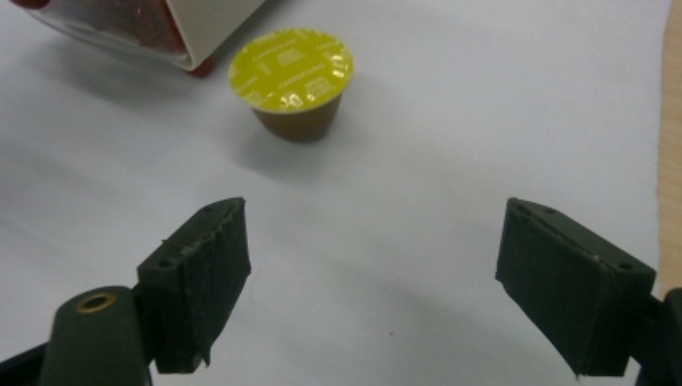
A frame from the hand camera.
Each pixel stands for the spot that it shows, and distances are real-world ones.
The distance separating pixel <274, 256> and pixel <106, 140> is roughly 0.112 meters.
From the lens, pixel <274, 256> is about 0.147 meters away.
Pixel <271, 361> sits 0.127 meters from the camera.
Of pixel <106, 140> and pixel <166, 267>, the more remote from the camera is pixel <106, 140>.
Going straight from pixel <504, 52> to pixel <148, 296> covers 0.226 meters.
